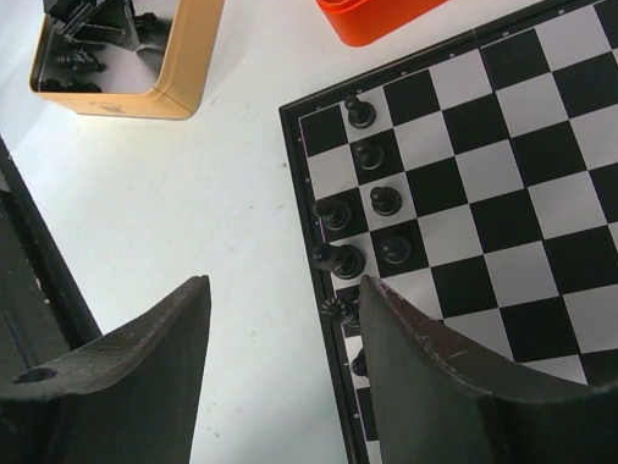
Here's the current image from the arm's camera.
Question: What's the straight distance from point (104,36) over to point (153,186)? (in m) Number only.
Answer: 0.151

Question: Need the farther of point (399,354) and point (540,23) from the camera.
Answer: point (540,23)

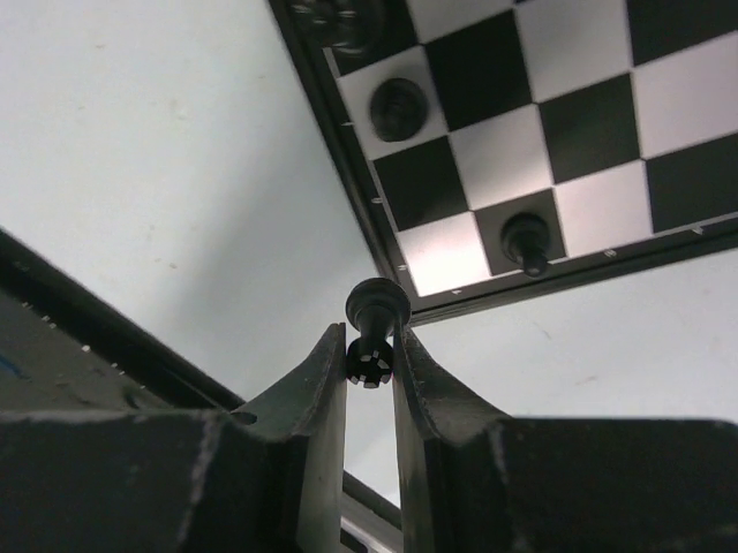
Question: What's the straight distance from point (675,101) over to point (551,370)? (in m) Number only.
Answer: 0.150

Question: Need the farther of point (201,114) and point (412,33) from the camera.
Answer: point (201,114)

